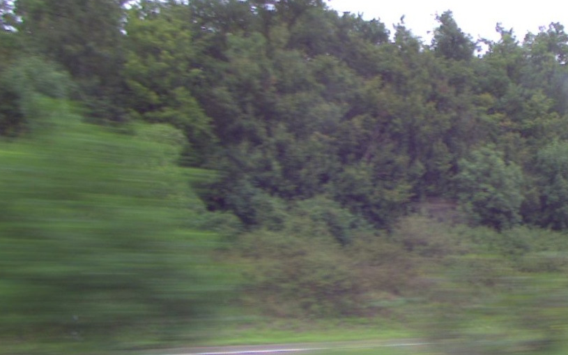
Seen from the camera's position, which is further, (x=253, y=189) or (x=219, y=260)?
(x=253, y=189)

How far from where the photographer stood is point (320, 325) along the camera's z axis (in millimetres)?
4314

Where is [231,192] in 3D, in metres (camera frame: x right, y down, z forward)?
(-2.56, 0.77, 35.61)

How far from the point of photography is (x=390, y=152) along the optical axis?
40424 millimetres

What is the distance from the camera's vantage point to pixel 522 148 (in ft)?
145

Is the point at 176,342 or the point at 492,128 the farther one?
the point at 492,128

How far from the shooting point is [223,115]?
40.3 m

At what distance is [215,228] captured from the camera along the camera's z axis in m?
4.22

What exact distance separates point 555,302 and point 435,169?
39.2 m

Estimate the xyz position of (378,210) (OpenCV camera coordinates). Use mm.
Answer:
(5243, 1700, 37319)

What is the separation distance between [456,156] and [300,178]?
980cm

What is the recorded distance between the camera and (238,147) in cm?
3617

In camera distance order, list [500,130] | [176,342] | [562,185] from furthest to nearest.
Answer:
[500,130], [562,185], [176,342]

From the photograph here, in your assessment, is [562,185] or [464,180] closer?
[464,180]

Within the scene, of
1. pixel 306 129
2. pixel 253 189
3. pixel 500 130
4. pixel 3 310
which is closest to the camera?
pixel 3 310

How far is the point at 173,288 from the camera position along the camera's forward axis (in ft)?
13.4

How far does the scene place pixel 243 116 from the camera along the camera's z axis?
123 ft

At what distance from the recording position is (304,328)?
4.46 meters

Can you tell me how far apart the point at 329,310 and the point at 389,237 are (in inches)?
1208

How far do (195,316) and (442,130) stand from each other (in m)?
42.2

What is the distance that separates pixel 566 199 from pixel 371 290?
137ft

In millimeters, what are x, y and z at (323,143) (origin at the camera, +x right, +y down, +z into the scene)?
(2182, -1742, 37151)

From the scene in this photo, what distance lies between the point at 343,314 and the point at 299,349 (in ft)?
1.41
